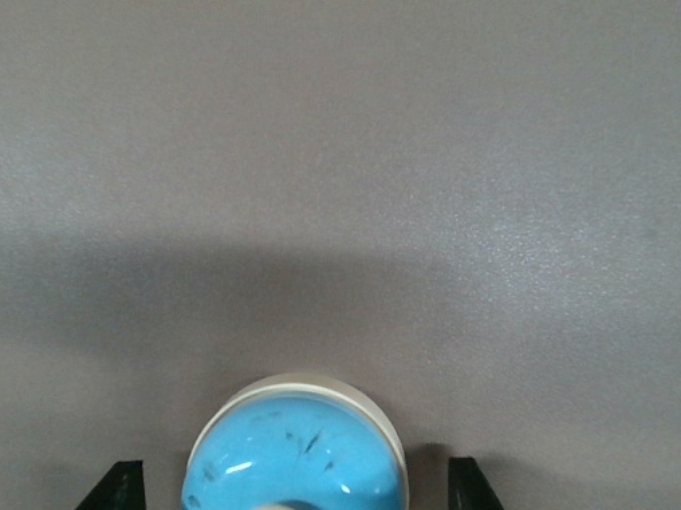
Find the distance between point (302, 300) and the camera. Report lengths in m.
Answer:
0.155 m
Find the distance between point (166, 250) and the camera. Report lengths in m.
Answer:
0.157 m
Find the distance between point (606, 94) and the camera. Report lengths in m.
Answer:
0.154 m
